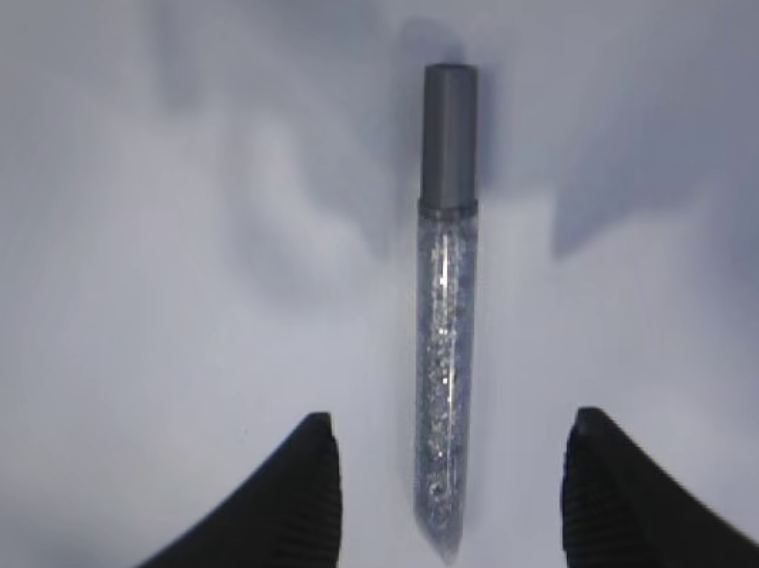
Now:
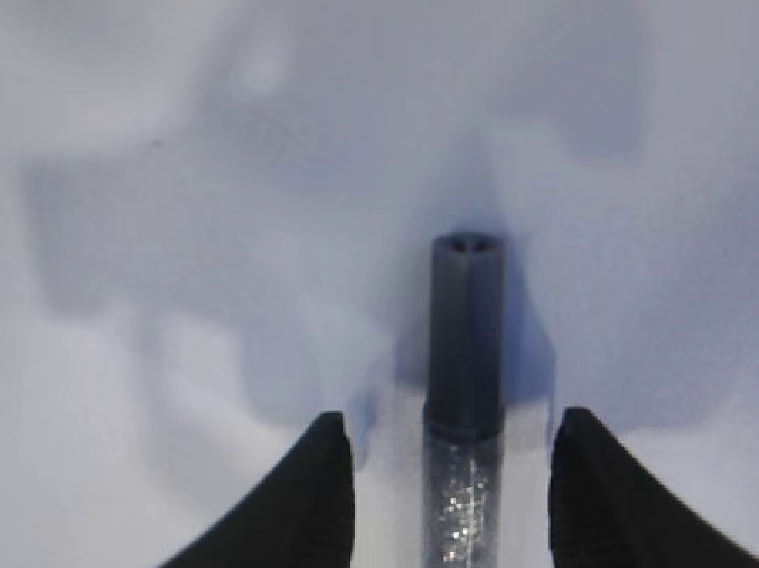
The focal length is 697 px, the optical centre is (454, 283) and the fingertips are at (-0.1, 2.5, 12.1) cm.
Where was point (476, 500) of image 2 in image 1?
[458, 265]
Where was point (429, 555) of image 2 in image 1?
[422, 315]
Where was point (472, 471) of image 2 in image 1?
[455, 244]
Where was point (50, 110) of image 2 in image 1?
out of view
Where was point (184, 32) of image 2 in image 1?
out of view
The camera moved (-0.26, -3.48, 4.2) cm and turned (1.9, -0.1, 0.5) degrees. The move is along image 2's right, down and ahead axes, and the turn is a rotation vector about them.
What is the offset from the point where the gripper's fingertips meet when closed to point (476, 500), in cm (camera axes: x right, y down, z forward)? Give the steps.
Match in image 1: (458, 265)
Lens distortion: small
Without the rotation = (458, 265) rotated by (-1.9, 0.1, -0.5) degrees = (459, 288)
Shift in y = 288 − 500 = -212 px
Pixels from centre = 288 − 283 = 5 px
Depth = (focal length × move down − pixels from centre × move ahead) / shift = (697 × (-3.48) − 5 × 4.2) / (-212) = (-2425.56 − 21) / (-212) = -2446.56 / (-212) = 11.5 cm
Right of the camera = (x − centre x) × depth / focal length = (476 − 454) × 11.5 / 697 = 0.4 cm
Down from the camera = (y − centre y) × depth / focal length = (500 − 283) × 11.5 / 697 = 3.6 cm
Offset = (right, down, depth) − fingertips = (0.4, 3.6, 11.5) − (-0.1, 2.5, 12.1) = (0.5, 1.1, -0.6) cm
Between the fingers? yes
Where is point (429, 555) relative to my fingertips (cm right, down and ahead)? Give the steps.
Match in image 1: (422, 315)
Lens distortion: small
Without the rotation = (422, 315) rotated by (-1.9, 0.1, -0.5) degrees = (424, 338)
Shift in y = 338 − 555 = -217 px
Pixels from centre = 338 − 283 = 55 px
Depth = (focal length × move down − pixels from centre × move ahead) / shift = (697 × (-3.48) − 55 × 4.2) / (-217) = (-2425.56 − 231) / (-217) = -2656.56 / (-217) = 12.2 cm
Right of the camera = (x − centre x) × depth / focal length = (429 − 454) × 12.2 / 697 = -0.4 cm
Down from the camera = (y − centre y) × depth / focal length = (555 − 283) × 12.2 / 697 = 4.8 cm
Offset = (right, down, depth) − fingertips = (-0.4, 4.8, 12.2) − (-0.1, 2.5, 12.1) = (-0.3, 2.3, 0.1) cm
Between the fingers? no
